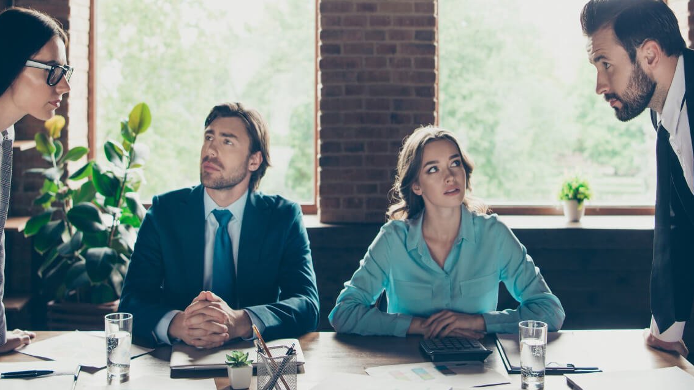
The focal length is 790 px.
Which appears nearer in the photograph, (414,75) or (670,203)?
(670,203)

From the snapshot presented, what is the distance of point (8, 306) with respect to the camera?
152 inches

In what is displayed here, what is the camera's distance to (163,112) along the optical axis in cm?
443

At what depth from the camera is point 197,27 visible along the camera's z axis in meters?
4.43

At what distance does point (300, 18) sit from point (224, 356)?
2.78 meters

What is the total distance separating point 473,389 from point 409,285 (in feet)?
2.52

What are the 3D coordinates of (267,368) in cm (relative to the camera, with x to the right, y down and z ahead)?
(-17, 37, 170)

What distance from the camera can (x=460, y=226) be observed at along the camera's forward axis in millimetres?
2561

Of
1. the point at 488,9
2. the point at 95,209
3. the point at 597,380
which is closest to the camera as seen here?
the point at 597,380

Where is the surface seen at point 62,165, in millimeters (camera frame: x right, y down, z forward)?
(-1409, -151, 3934)

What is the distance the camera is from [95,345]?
6.90 ft

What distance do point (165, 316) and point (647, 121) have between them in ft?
10.6

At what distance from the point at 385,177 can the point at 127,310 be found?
2068 mm

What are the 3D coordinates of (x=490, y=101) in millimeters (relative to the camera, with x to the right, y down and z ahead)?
(808, -524, 4411)

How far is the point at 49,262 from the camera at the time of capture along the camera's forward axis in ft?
12.4

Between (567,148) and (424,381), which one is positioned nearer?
(424,381)

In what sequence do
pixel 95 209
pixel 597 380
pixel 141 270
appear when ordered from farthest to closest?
1. pixel 95 209
2. pixel 141 270
3. pixel 597 380

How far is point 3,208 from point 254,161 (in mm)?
833

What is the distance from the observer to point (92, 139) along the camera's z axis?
4.39 metres

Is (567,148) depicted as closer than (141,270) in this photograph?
No

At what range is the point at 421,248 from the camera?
2.53 meters

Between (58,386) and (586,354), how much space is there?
128cm

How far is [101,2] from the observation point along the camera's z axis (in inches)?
173
